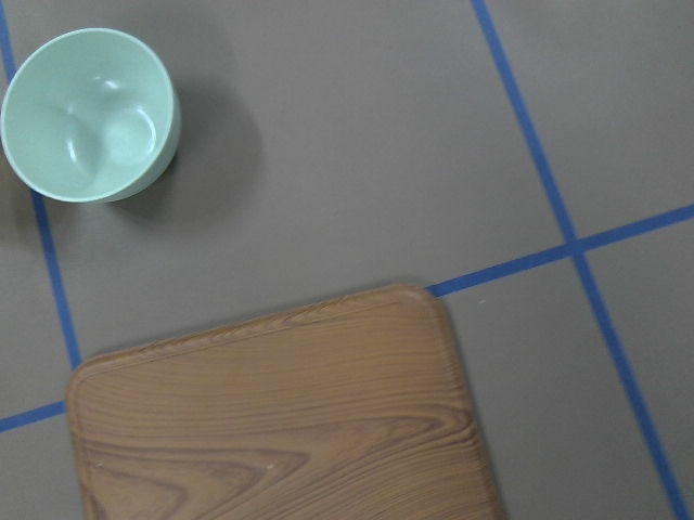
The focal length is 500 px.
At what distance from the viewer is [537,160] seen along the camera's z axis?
1.279 ft

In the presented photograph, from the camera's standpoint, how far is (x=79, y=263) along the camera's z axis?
42.2 cm

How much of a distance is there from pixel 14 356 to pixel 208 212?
0.203 m

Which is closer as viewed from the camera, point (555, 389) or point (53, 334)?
point (555, 389)

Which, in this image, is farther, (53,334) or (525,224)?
(53,334)

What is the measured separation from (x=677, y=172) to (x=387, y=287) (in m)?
0.234

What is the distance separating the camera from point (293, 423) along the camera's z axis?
1.219ft

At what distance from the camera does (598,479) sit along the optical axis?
0.359 m

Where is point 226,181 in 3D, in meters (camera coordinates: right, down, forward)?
(-0.100, -0.067, 0.416)

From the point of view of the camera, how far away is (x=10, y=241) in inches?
16.96

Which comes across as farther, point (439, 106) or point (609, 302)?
point (439, 106)

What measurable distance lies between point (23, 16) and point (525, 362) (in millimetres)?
528

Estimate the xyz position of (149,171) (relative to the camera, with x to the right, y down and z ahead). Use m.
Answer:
(-0.143, -0.066, 0.362)

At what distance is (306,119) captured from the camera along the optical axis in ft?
1.364

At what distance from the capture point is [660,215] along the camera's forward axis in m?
0.375

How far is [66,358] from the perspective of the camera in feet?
1.355

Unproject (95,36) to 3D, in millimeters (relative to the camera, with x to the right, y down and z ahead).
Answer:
(-187, -169, 374)

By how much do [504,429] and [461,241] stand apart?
143 millimetres

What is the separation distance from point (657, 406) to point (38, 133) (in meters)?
0.502

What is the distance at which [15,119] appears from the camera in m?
0.375

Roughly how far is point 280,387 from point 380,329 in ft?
0.282
